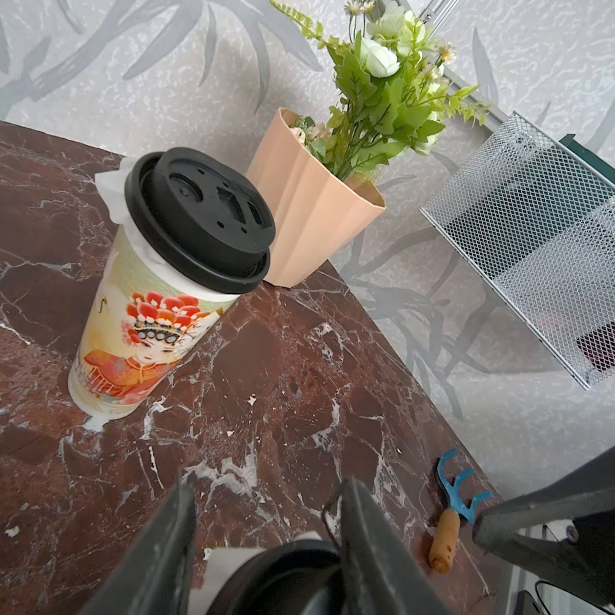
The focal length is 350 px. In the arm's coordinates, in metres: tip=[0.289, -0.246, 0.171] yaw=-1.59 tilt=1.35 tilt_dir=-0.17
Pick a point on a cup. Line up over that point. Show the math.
Cup: at (190, 257)
Spot straight below the gripper: (84, 610)
Gap right in the picture ≈ -0.034 m (measured parallel to the ground, though from here the point appears right of the landing spot)
Gap up in the picture ≈ 0.096 m
Picture right, in the arm's axes = (cos(yaw), sin(yaw)) = (cos(-1.59), sin(-1.59)) = (-0.019, -1.000)
Picture up, in the arm's axes = (-sin(yaw), cos(yaw)) = (1.000, -0.019)
Move = gap right * picture right + gap up * picture up = -0.034 * (-0.019, -1.000) + 0.096 * (1.000, -0.019) = (0.097, 0.032) m
Target = tip + move = (0.289, -0.246) + (0.097, 0.032) = (0.386, -0.214) m
Distance to move = sqrt(0.097^2 + 0.032^2) = 0.102 m
Lined up already (within 0.02 m)? 0.102 >= 0.02, so no
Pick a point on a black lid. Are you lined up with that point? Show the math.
Black lid: at (201, 214)
Spot straight below the gripper: (84, 610)
Gap right in the picture ≈ -0.037 m (measured parallel to the ground, though from here the point appears right of the landing spot)
Gap up in the picture ≈ 0.114 m
Picture right, in the arm's axes = (cos(yaw), sin(yaw)) = (cos(-1.59), sin(-1.59)) = (-0.019, -1.000)
Picture up, in the arm's axes = (-sin(yaw), cos(yaw)) = (1.000, -0.019)
Move = gap right * picture right + gap up * picture up = -0.037 * (-0.019, -1.000) + 0.114 * (1.000, -0.019) = (0.115, 0.035) m
Target = tip + move = (0.289, -0.246) + (0.115, 0.035) = (0.404, -0.211) m
Distance to move = sqrt(0.115^2 + 0.035^2) = 0.120 m
Lined up (within 0.02 m)? 0.120 >= 0.02, so no
